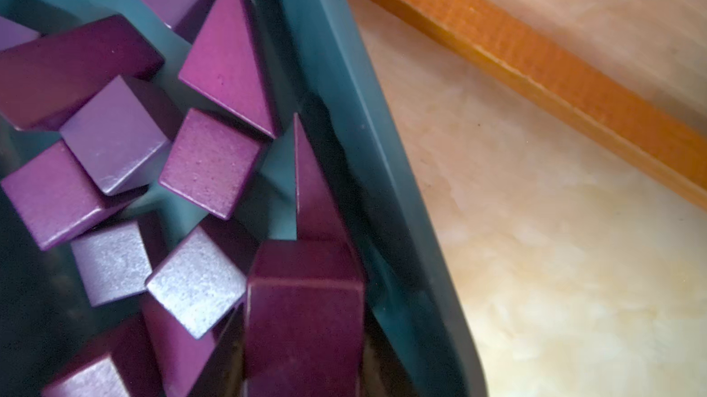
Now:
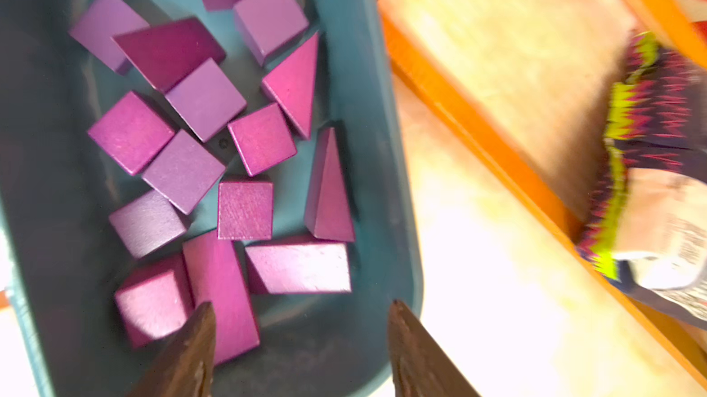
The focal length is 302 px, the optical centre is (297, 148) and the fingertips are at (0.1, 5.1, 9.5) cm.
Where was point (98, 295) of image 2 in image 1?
[31, 390]
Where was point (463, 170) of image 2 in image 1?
[548, 145]
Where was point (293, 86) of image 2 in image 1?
[224, 67]
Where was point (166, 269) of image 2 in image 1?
[101, 353]
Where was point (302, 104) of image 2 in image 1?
[248, 90]
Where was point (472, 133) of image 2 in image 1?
[551, 83]
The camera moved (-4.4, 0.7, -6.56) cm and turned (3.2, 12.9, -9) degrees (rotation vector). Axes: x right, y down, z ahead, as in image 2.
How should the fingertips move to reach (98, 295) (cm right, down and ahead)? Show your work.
Same point in image 1: (31, 390)
Lens distortion: small
Without the rotation = (31, 390) rotated by (-3.2, -12.9, 9) degrees = (-201, 434)
Shift in x = -201 - 98 = -299 px
Pixels from centre = -201 - 297 = -498 px
Depth = (focal length * move right - pixels from centre * move ahead) / shift = (302 * (-4.4) - (-498) * (-6.56)) / (-299) = (-1328.8 - 3266.88) / (-299) = -4595.68 / (-299) = 15.4 cm
Right of the camera ~ -10.2 cm
Down from the camera ~ 7.0 cm
From the fingertips = (right, down, depth) - fingertips = (-10.2, 7.0, 15.4) - (0.1, 5.1, 9.5) = (-10.3, 1.9, 5.9) cm
Is that point where the fingertips would close? no
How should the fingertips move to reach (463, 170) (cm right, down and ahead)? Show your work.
Same point in image 1: (548, 145)
Lens distortion: small, but non-square pixels can throw off triangulation
Depth ~ 22.4 cm
Right of the camera ~ 12.2 cm
Down from the camera ~ 1.5 cm
From the fingertips = (right, down, depth) - fingertips = (12.2, 1.5, 22.4) - (0.1, 5.1, 9.5) = (12.1, -3.6, 12.9) cm
Is that point where the fingertips would close? no
